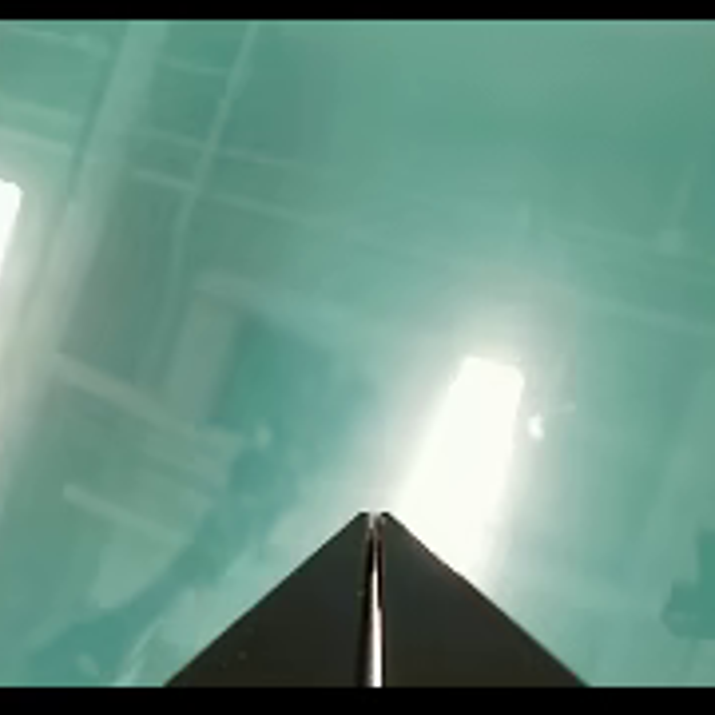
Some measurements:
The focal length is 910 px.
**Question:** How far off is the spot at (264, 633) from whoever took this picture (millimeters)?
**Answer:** Maybe 115 millimeters.

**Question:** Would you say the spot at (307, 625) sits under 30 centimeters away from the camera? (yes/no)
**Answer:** yes

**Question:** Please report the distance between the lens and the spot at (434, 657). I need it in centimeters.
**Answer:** I'd say 11.4 centimeters.

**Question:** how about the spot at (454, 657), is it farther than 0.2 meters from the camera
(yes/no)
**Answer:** no

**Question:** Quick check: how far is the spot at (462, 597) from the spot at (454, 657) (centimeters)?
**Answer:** It's about 1.9 centimeters.

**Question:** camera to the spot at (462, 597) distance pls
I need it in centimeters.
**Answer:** Around 13.0 centimeters.

